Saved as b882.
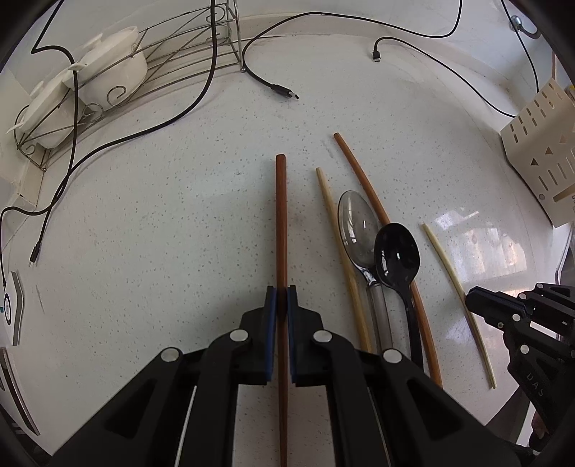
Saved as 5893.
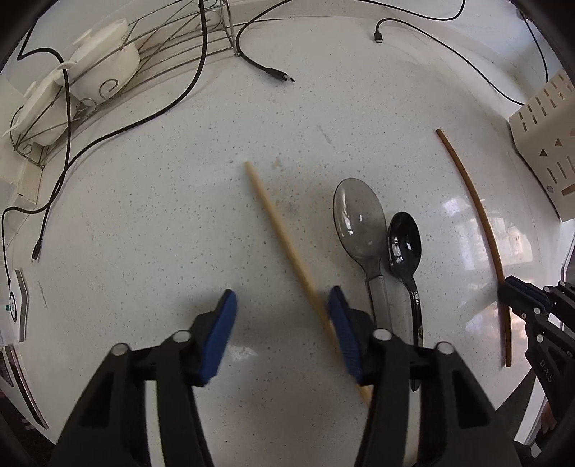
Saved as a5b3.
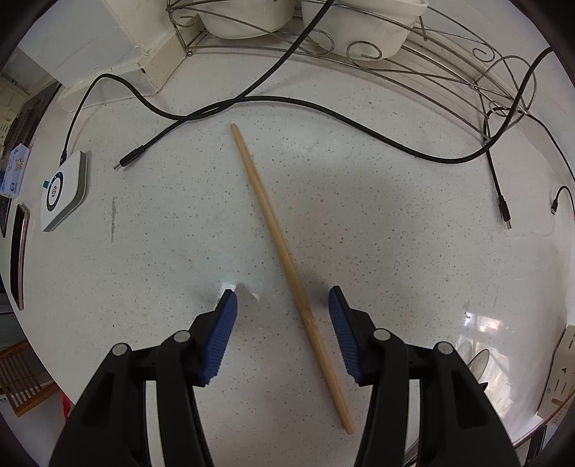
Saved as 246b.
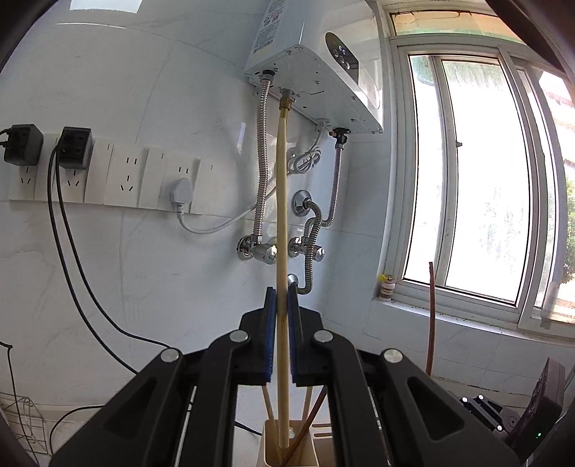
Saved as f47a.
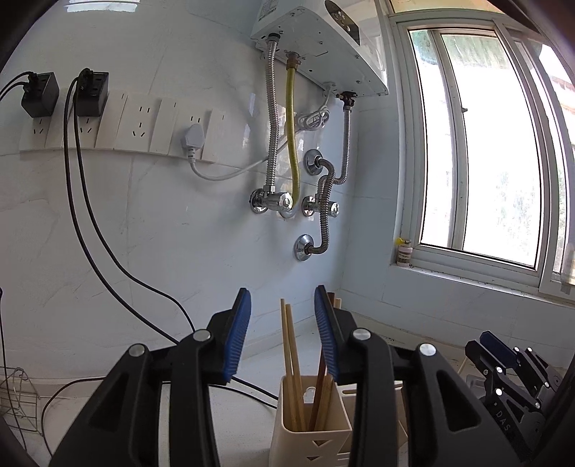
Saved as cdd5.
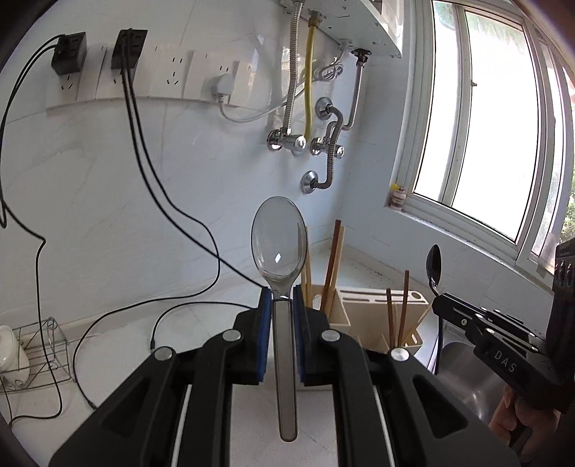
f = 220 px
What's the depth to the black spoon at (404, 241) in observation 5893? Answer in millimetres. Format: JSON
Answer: {"result_mm": 118}
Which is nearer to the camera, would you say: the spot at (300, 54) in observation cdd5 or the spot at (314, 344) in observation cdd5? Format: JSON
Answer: {"result": "spot at (314, 344) in observation cdd5"}
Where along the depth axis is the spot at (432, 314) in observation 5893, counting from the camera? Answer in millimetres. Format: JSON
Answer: {"result_mm": 124}
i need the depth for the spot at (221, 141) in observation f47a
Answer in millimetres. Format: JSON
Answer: {"result_mm": 330}
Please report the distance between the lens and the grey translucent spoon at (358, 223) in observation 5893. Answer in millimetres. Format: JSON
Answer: {"result_mm": 122}
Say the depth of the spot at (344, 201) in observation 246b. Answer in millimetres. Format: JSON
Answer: {"result_mm": 685}
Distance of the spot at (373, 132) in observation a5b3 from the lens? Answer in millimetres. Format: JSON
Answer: {"result_mm": 132}
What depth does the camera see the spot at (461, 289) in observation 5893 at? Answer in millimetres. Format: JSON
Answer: {"result_mm": 126}
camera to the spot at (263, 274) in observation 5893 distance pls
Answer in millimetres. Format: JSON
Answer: {"result_mm": 130}
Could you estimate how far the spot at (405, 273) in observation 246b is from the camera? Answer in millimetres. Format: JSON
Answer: {"result_mm": 638}
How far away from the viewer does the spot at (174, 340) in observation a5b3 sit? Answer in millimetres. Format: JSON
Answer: {"result_mm": 71}
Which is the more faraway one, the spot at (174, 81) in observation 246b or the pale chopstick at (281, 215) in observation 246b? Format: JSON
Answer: {"result": "spot at (174, 81) in observation 246b"}
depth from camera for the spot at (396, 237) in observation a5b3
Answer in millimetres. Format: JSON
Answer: {"result_mm": 128}
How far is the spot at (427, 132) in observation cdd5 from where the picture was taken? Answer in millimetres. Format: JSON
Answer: {"result_mm": 559}
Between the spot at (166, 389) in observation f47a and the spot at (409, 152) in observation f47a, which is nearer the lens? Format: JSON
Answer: {"result": "spot at (166, 389) in observation f47a"}
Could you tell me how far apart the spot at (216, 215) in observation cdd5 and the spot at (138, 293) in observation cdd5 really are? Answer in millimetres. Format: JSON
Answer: {"result_mm": 223}
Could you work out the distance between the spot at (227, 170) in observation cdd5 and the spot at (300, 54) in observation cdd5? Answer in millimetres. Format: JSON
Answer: {"result_mm": 302}
